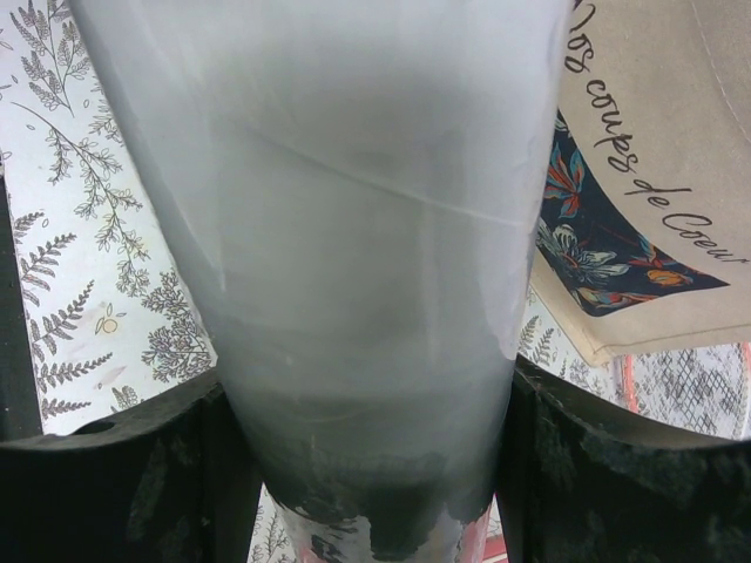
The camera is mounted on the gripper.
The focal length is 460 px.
[request] how far is the beige tote bag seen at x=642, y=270 off the gripper centerline, left or right (centimeters)? Don't use digits.
[reply] seventeen centimetres right
[request] Forward gap along the gripper's pointing direction between gripper tips and the beige tote bag (centimeters)? Don't use digits.
[reply] twelve centimetres
